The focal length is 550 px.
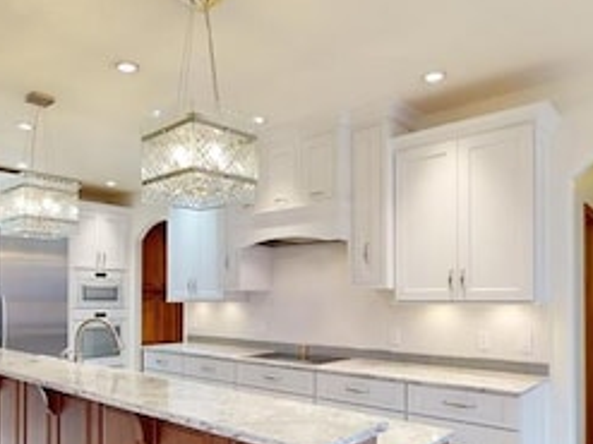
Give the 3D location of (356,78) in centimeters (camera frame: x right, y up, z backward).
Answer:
(33, 84, -352)

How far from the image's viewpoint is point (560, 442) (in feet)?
11.2

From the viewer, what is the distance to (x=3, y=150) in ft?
15.7

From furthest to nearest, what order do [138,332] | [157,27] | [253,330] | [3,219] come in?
[138,332], [253,330], [3,219], [157,27]

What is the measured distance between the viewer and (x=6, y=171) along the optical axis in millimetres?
5443

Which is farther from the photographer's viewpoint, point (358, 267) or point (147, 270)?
point (147, 270)

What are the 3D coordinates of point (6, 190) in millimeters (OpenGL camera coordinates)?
(-1984, 198, -3536)

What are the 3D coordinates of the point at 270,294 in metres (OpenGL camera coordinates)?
(-0.28, -0.68, -4.90)

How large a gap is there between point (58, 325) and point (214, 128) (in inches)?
159

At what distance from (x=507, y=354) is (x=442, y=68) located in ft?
6.02

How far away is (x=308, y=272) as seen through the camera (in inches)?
184

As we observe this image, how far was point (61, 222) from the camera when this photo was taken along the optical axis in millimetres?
3576

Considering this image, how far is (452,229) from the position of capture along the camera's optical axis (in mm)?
3666

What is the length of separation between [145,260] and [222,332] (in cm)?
212

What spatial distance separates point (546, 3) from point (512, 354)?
6.70 ft

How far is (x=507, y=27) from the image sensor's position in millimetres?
3000

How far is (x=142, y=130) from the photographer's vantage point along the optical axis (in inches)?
173

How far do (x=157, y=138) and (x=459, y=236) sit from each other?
2.07 m

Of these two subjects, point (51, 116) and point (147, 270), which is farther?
point (147, 270)

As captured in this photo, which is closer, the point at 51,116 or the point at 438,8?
the point at 438,8

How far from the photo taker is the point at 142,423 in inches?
76.2

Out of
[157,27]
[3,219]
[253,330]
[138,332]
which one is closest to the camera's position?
[157,27]

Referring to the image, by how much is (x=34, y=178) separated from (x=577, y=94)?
3423 mm
